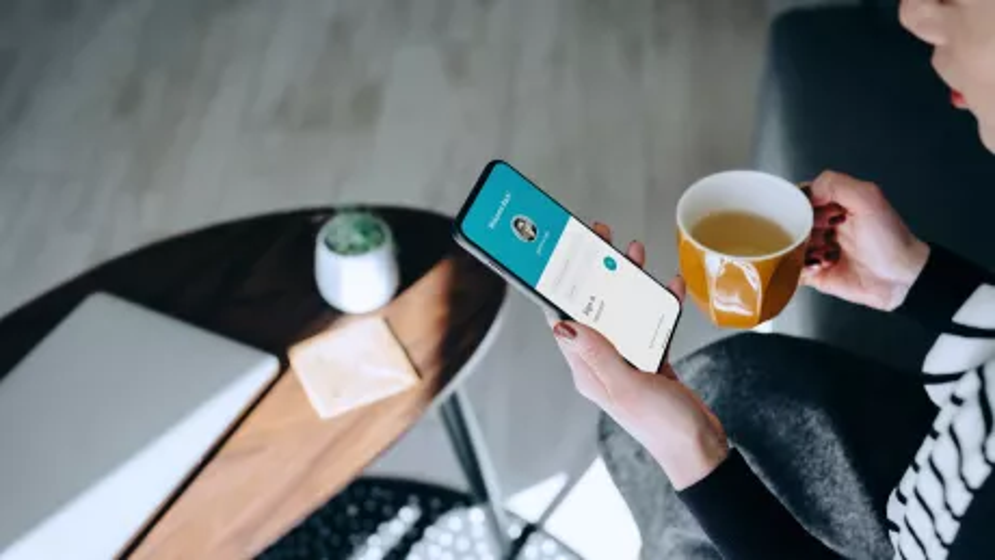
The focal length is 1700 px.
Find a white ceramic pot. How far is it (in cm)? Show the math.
Position in the image: (355, 275)
Edge pixels: (314, 269), (396, 282)
Size in pixels = sqrt((396 - 314)**2 + (282 - 269)**2) = 83 px
Actual size ~ 6.6 cm
Depth = focal length * actual size / size in pixels = 1700 * 6.6 / 83 = 135.2 cm
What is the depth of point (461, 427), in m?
1.511
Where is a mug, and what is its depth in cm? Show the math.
Position in the image: (738, 273)
Edge pixels: (734, 327), (751, 171)
Size in pixels = sqrt((751 - 734)**2 + (327 - 171)**2) = 157 px
Actual size ~ 10.6 cm
Depth = focal length * actual size / size in pixels = 1700 * 10.6 / 157 = 114.8 cm
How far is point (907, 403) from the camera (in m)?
1.279
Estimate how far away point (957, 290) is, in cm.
119.9
